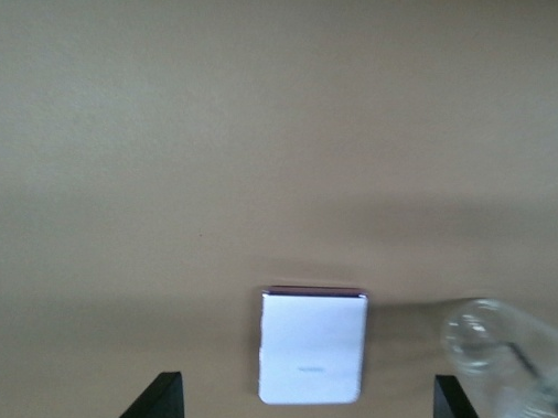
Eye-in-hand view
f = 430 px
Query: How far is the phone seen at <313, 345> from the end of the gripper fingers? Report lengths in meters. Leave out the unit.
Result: 0.154
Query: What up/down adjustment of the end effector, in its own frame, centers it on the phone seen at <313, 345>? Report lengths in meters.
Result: down by 0.043
